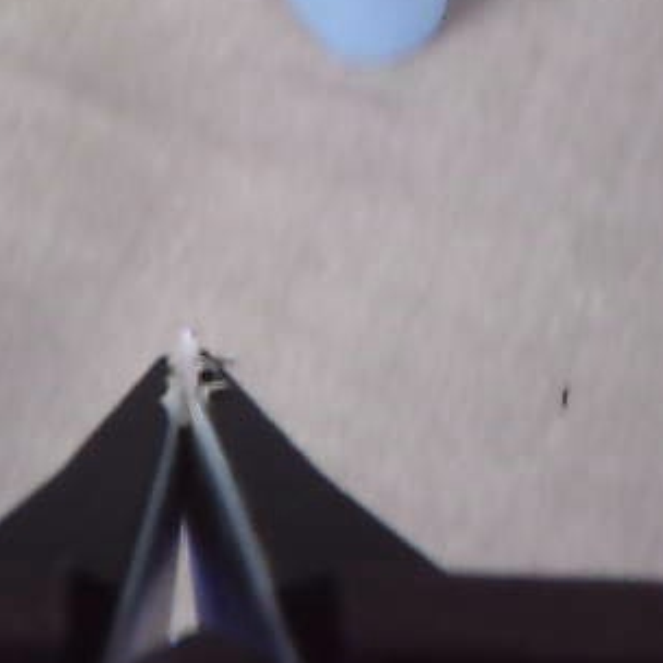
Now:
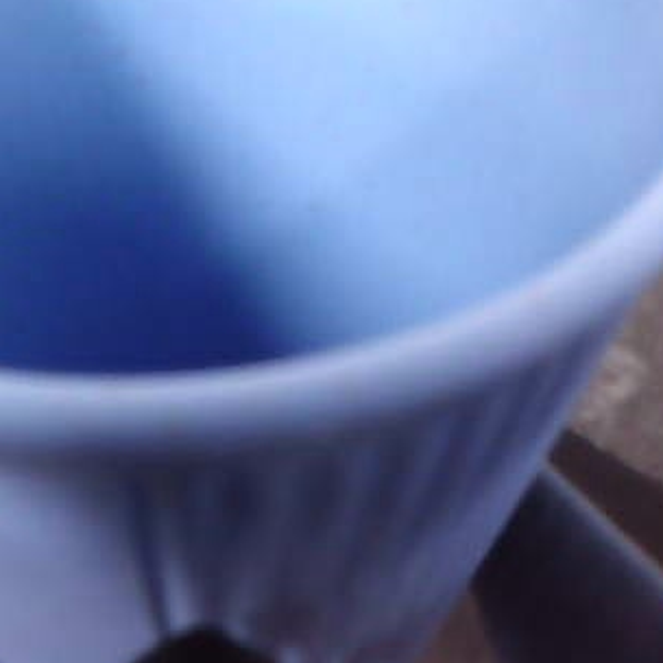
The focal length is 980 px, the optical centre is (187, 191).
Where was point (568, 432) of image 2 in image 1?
on the gripper
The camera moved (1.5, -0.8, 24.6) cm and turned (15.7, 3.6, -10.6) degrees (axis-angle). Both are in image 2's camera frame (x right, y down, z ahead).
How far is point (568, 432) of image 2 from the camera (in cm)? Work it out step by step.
In image 1: it moves with the camera, so can't triangulate
Depth by eye ~ 11.7 cm
